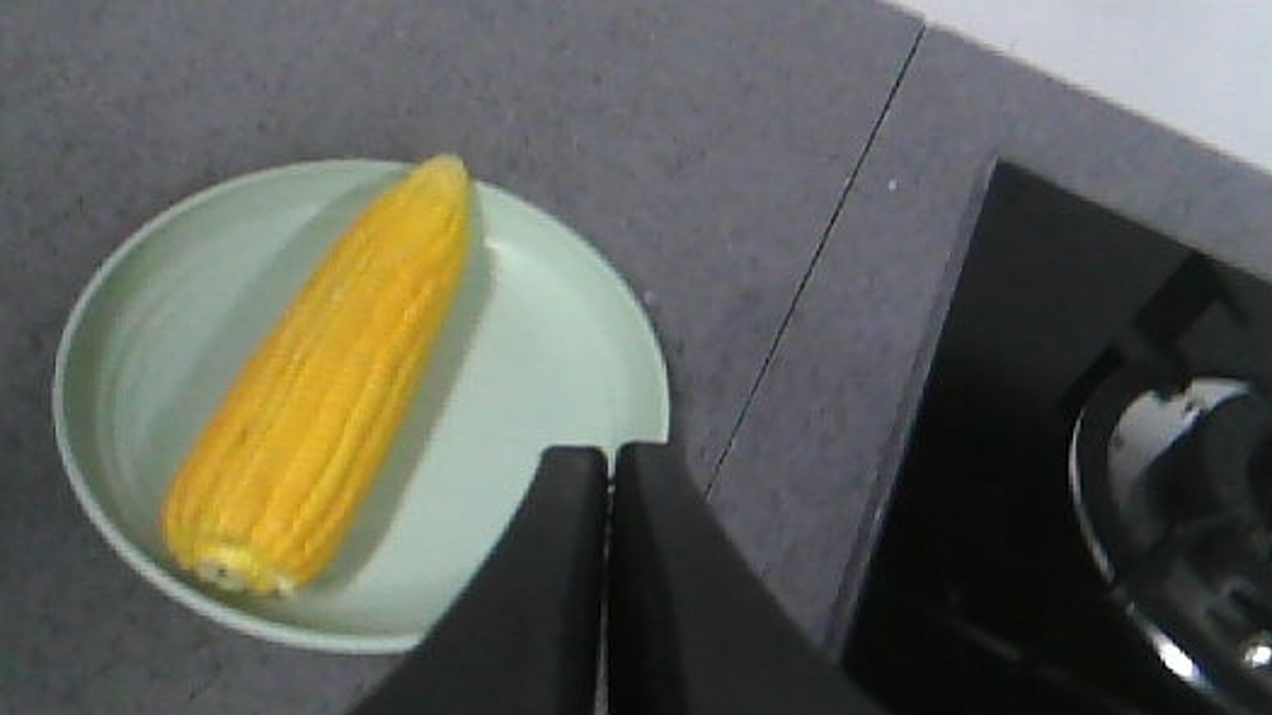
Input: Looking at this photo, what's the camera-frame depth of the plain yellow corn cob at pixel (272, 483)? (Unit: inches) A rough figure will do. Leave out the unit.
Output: 13
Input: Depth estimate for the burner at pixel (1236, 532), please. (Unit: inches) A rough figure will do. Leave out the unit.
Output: 17
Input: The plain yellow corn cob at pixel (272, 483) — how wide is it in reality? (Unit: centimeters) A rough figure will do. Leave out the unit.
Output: 5
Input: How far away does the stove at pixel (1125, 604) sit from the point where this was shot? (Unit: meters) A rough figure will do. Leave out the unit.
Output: 0.42
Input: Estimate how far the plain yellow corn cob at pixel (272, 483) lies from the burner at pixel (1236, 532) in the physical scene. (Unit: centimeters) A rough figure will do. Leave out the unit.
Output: 32
